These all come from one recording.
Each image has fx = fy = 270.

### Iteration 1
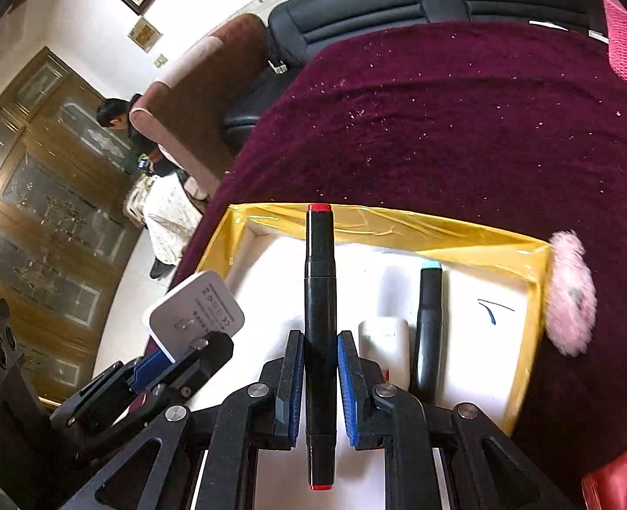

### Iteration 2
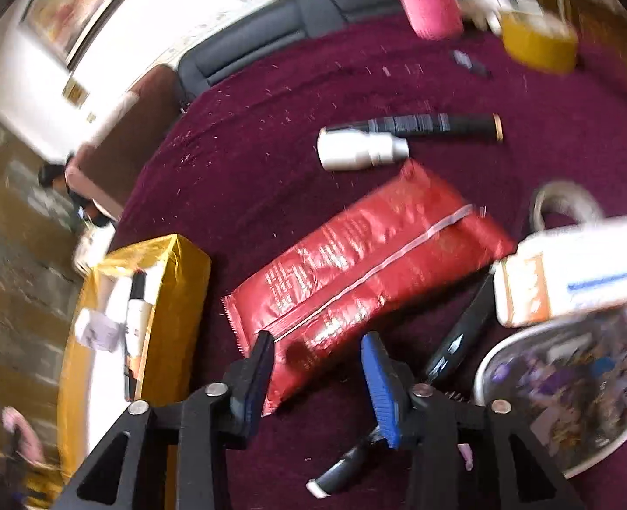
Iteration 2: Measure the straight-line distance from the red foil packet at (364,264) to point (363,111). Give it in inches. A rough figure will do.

Around 7 inches.


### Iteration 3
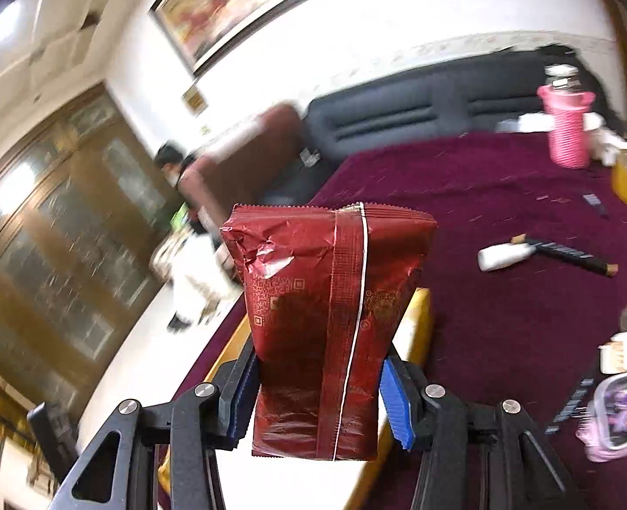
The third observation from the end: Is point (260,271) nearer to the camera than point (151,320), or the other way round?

Point (151,320).

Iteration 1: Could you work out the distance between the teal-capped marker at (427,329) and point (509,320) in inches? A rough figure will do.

Around 2 inches.

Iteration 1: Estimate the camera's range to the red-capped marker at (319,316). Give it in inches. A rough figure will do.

Around 5 inches.

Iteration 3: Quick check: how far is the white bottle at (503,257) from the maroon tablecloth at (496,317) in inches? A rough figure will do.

Around 3 inches.

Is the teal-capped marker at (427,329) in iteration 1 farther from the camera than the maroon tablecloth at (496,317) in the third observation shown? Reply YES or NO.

NO.

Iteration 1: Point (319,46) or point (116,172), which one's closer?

Point (319,46).

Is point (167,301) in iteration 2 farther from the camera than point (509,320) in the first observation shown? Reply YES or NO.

YES.

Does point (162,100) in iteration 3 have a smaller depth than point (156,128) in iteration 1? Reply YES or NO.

NO.

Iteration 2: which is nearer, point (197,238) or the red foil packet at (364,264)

The red foil packet at (364,264).

